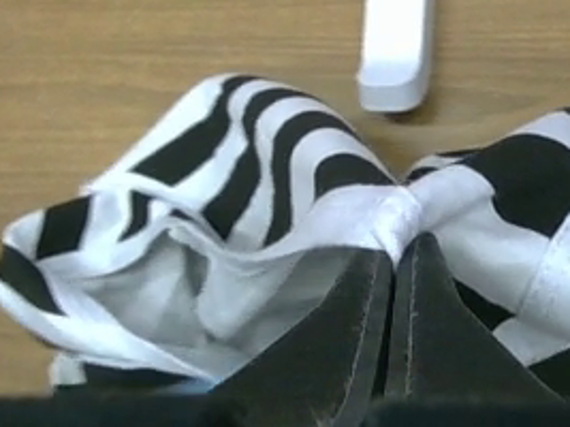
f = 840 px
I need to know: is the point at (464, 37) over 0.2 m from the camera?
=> yes
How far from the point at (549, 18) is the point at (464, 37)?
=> 0.04 m
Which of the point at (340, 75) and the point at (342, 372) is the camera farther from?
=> the point at (340, 75)
